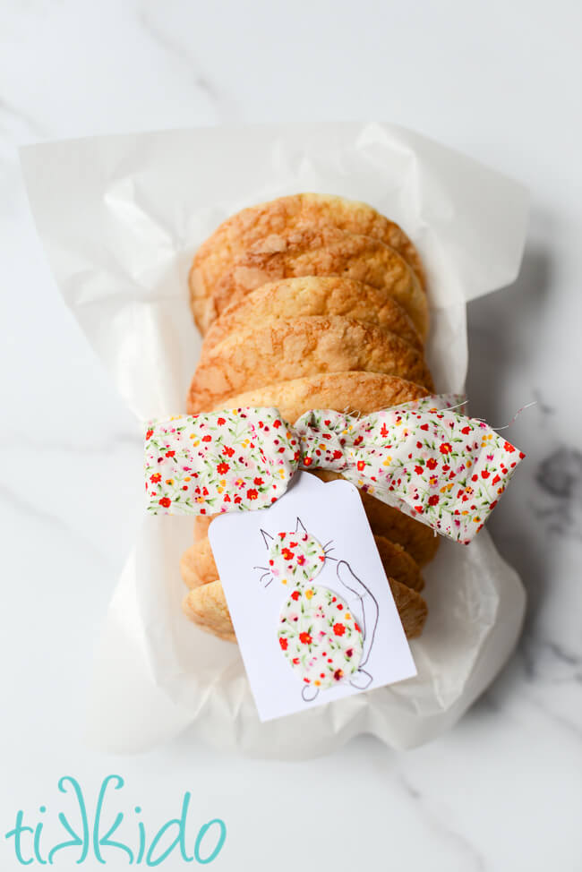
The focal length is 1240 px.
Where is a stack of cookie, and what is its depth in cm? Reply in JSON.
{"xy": [310, 351], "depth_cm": 40.5}
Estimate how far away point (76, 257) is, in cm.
45.9
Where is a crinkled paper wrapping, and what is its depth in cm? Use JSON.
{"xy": [151, 364], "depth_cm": 46.1}
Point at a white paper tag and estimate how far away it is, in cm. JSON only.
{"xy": [309, 598], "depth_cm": 38.3}
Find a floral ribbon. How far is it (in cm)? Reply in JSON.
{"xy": [349, 446], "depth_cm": 39.2}
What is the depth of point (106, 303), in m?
0.463
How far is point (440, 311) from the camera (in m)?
0.461
